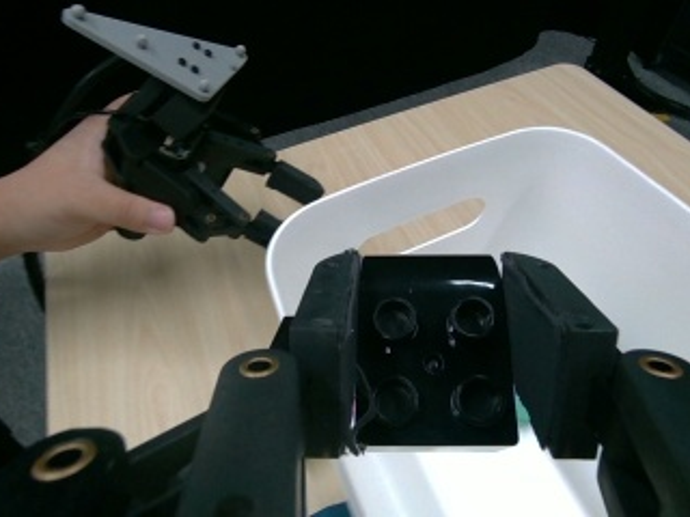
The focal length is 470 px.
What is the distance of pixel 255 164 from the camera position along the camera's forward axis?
1.148ft

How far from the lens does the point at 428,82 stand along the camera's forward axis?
48.49 inches

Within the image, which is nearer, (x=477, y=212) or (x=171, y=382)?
(x=171, y=382)

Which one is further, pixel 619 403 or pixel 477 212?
pixel 477 212

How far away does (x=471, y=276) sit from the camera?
0.098m

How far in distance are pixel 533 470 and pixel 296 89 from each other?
927 millimetres

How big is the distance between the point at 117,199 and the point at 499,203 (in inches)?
8.87

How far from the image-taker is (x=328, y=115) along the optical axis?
1115mm

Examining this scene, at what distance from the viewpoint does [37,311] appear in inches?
46.48

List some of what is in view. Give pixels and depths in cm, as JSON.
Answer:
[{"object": "black studded brick", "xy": [430, 365], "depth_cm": 9.4}]

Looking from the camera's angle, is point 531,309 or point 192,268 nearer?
point 531,309

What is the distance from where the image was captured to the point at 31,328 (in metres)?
1.152

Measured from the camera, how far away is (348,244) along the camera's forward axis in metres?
0.246

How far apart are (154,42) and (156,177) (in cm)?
7.2

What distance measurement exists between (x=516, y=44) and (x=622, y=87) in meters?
0.397

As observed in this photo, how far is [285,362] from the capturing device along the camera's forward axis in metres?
0.070

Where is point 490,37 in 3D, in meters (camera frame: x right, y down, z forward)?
(0.406, -0.615, 1.266)

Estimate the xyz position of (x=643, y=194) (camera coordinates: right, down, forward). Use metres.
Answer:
(0.145, -0.031, 0.213)
